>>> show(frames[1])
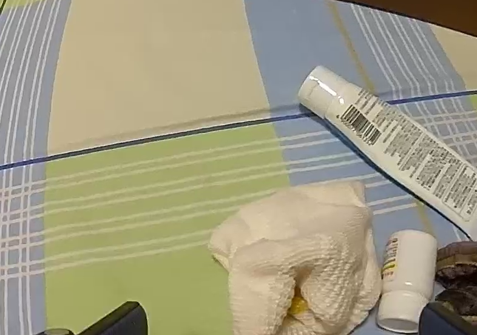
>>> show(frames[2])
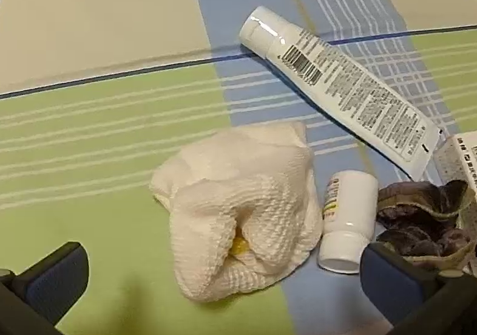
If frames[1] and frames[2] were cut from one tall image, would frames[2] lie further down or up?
down
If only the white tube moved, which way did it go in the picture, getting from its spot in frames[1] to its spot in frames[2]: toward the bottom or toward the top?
toward the top
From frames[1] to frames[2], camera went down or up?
down
